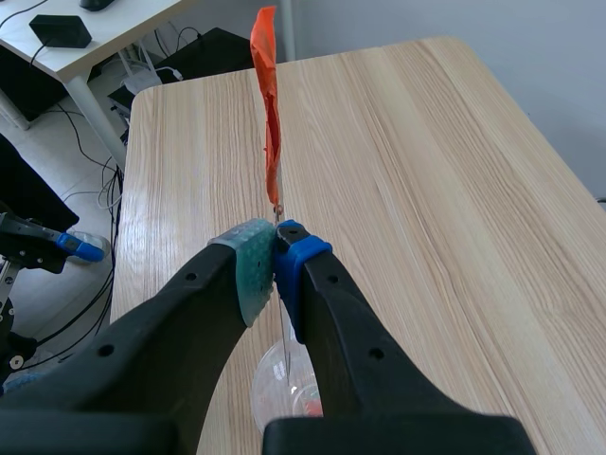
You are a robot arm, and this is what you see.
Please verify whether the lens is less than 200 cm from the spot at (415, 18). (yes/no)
Yes.

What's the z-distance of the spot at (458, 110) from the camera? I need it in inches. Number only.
22.4

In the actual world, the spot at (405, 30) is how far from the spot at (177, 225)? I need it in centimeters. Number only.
79.1

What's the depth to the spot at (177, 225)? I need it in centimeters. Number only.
47.4

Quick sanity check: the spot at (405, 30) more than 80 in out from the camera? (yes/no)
No.

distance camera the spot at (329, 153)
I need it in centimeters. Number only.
53.3

